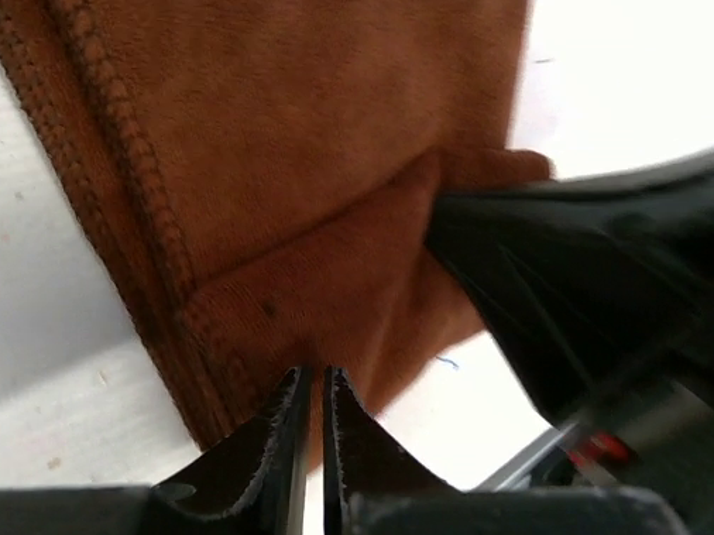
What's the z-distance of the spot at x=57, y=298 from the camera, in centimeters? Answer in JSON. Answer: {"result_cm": 13.7}
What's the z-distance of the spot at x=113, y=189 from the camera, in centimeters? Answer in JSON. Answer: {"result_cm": 13.1}
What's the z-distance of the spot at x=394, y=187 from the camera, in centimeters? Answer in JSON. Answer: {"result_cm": 17.3}
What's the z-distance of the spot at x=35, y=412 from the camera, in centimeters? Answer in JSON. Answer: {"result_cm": 14.5}
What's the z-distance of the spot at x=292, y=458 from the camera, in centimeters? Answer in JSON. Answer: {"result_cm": 8.5}
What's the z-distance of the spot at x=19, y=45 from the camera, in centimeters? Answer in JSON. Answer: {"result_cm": 11.0}
